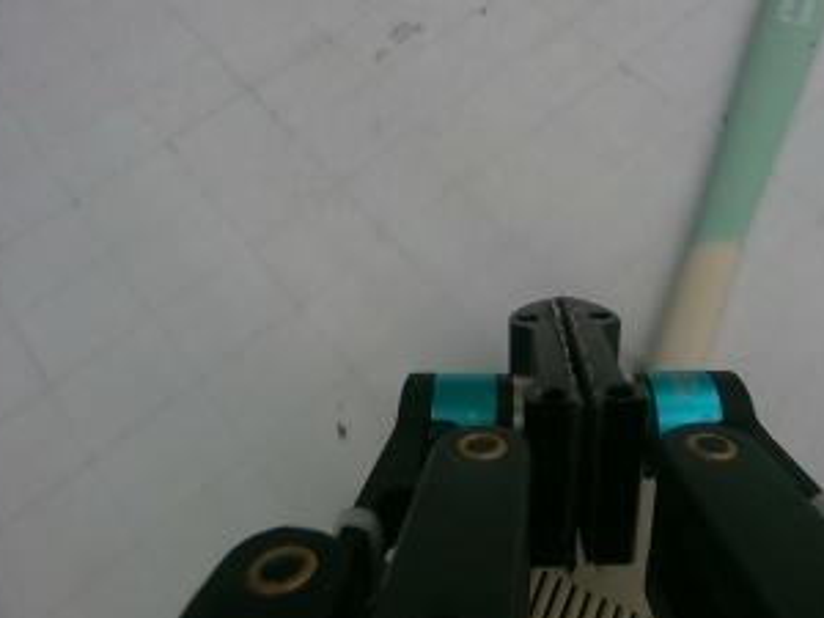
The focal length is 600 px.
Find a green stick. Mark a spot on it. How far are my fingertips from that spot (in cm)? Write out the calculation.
Where the fingertips would meet: pixel (543, 363), depth ≈ 11.2 cm
Green stick: pixel (751, 141), depth ≈ 13.3 cm
Ahead = object depth - fingertip depth = 13.3 - 11.2 = 2.1 cm
Right of the fingertips ≈ 4.8 cm
Down from the fingertips ≈ -4.8 cm
Straight-line distance = sqrt(ahead^2 + right^2 + down^2) = sqrt(2.1^2 + 4.8^2 + (-4.8)^2) = 7.1 cm
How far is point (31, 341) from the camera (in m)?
0.12
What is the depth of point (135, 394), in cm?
11.6
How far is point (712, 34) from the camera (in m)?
0.15
